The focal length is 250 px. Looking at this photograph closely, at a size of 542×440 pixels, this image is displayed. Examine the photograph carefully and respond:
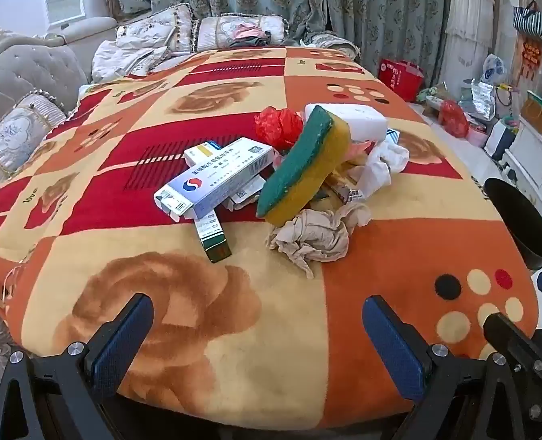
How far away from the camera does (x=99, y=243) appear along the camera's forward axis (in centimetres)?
22.8

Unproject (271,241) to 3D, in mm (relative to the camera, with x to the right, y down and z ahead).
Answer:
(0, 18, 214)

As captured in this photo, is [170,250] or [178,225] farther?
[178,225]

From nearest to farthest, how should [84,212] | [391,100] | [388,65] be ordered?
1. [84,212]
2. [391,100]
3. [388,65]

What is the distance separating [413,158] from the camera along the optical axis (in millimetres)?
331

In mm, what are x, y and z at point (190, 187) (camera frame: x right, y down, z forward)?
(-73, -30, 219)

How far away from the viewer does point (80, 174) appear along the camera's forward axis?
0.339 metres

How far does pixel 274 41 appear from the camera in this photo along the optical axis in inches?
51.45

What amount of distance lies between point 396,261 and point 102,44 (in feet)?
7.037

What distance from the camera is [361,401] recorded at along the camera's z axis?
13.6 cm

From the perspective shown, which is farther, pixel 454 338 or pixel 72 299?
pixel 72 299

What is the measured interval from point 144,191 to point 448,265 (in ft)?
1.179

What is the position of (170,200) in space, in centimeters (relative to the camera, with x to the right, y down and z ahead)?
(-8.9, -1.8, 20.9)

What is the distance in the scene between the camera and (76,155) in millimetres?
462

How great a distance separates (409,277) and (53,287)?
368 millimetres

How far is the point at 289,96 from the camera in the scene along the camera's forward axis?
47.4 cm

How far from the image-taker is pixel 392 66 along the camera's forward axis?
1.698 meters

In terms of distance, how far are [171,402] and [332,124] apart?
0.752 ft

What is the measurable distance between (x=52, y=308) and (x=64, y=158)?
19.50 inches

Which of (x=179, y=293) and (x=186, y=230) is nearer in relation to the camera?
(x=179, y=293)

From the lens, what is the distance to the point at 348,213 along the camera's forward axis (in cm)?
20.6

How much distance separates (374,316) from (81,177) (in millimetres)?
447

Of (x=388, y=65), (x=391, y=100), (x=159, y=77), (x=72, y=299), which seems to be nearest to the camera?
(x=72, y=299)
